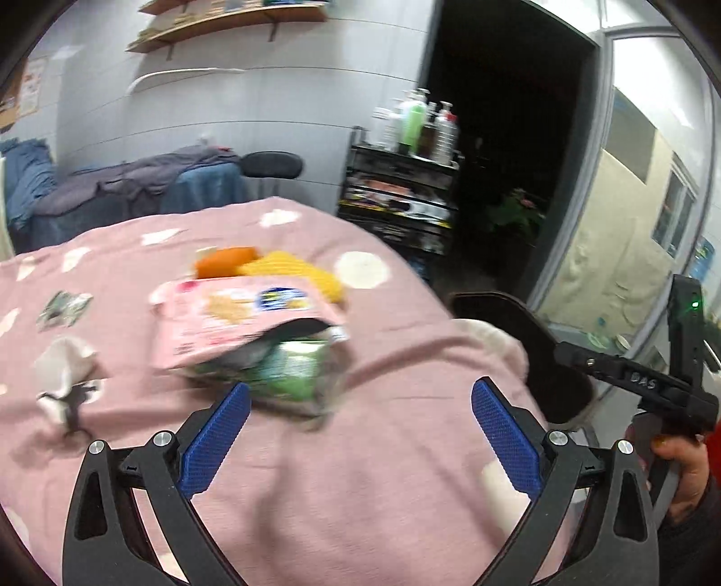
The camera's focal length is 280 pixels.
Q: Depth ordering question: the spot at pixel (x=148, y=345) in front of the spot at pixel (x=215, y=189) relative to the camera?
Options: Yes | No
A: Yes
Q: how far apart the spot at pixel (x=582, y=284) and the spot at pixel (x=517, y=101)
Options: 162 centimetres | 84 centimetres | 313 centimetres
A: 162 centimetres
Q: How far away does the spot at pixel (x=145, y=373) sit from the point where this was shot?
Options: 32 centimetres | 17 centimetres
A: 17 centimetres
Q: closest to cam between the spot at pixel (x=310, y=440) and the spot at pixel (x=185, y=226)?
Options: the spot at pixel (x=310, y=440) | the spot at pixel (x=185, y=226)
A: the spot at pixel (x=310, y=440)
Q: which is nearer, the spot at pixel (x=517, y=101) or the spot at pixel (x=582, y=284)
Options: the spot at pixel (x=517, y=101) | the spot at pixel (x=582, y=284)
A: the spot at pixel (x=582, y=284)
Q: how far between the spot at pixel (x=215, y=189) and the spot at pixel (x=310, y=440)
Options: 194 centimetres | 107 centimetres
A: 107 centimetres
Q: Tell me the distance between the spot at pixel (x=185, y=226) and the spot at pixel (x=148, y=345).
Options: 41 centimetres | 24 centimetres | 15 centimetres
A: 24 centimetres
